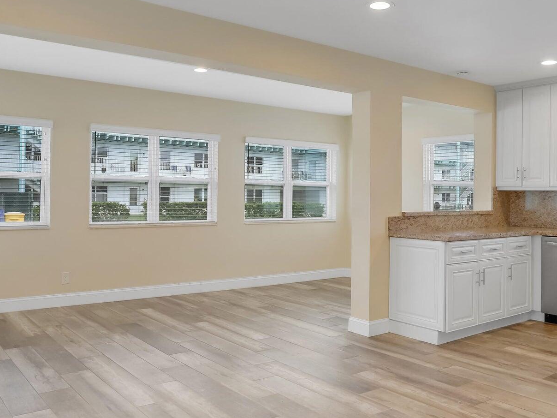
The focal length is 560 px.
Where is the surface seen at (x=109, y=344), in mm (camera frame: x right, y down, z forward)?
(-1424, 1136, 4778)

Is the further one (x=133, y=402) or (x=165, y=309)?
(x=165, y=309)

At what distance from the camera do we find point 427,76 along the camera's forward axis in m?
5.62

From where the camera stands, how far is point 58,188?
634cm

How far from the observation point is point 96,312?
604 centimetres

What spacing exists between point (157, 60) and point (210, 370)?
2.82 m

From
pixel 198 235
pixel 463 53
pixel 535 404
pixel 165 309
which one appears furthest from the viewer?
pixel 198 235

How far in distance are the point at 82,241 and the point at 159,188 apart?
1.17m

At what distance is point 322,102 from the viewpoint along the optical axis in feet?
25.1

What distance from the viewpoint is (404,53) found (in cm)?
497

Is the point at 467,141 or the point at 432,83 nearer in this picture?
the point at 432,83

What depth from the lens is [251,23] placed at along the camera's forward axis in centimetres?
415

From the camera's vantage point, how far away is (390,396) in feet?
11.7

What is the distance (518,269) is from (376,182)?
1.77 meters

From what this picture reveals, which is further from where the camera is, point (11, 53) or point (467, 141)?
point (467, 141)

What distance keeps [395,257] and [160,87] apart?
3.54m

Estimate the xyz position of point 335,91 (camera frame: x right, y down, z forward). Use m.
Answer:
(0.57, -1.17, 5.50)

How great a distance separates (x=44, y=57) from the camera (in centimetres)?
543

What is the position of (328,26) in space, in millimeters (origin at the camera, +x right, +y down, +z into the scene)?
(378, -1383, 4215)

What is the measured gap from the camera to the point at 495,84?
6152 mm

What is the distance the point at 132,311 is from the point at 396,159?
10.6 ft

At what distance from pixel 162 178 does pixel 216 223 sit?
3.10ft

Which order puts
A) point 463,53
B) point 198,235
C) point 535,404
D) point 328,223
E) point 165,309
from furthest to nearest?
point 328,223, point 198,235, point 165,309, point 463,53, point 535,404
